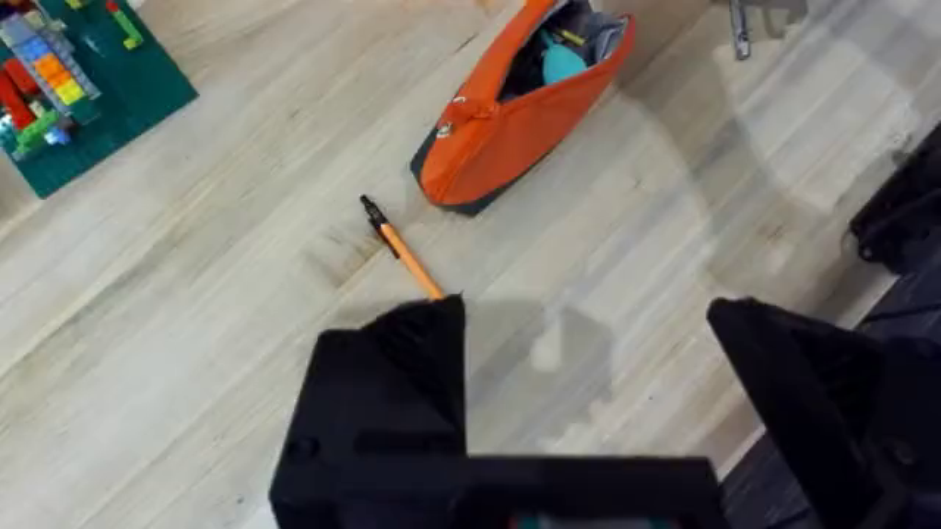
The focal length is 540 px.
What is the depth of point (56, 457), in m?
0.437
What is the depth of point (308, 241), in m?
0.475
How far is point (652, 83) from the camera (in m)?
0.518
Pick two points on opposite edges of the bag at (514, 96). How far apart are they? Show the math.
Real span ≈ 9.3 cm
Edges: (476, 66), (563, 135)
Span in the image = √((563 − 476)² + (135 − 66)²) = 111 px
